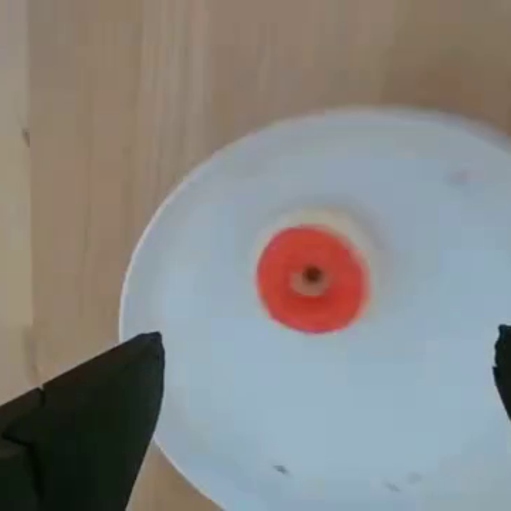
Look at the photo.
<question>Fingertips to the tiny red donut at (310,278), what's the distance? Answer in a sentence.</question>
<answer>The separation between the fingertips and the tiny red donut at (310,278) measures 6.3 centimeters.</answer>
